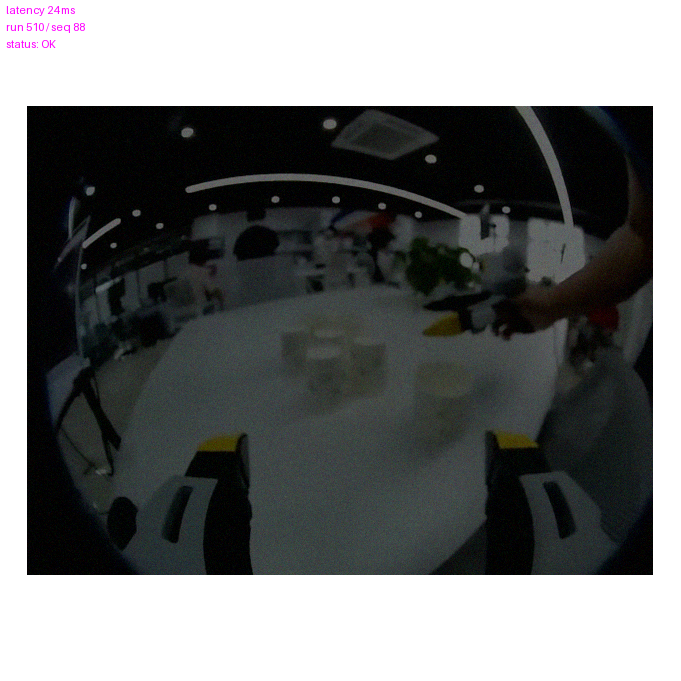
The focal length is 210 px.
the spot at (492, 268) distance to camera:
23.7 centimetres
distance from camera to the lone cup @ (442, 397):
18.8 centimetres
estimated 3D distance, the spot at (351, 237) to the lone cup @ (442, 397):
565.7 centimetres
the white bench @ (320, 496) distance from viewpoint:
16.7 centimetres
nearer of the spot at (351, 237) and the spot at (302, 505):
The spot at (302, 505)
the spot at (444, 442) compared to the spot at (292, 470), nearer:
The spot at (292, 470)
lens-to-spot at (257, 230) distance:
195.1 centimetres
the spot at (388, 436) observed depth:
24.4 centimetres
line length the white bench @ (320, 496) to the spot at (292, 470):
4.7 centimetres
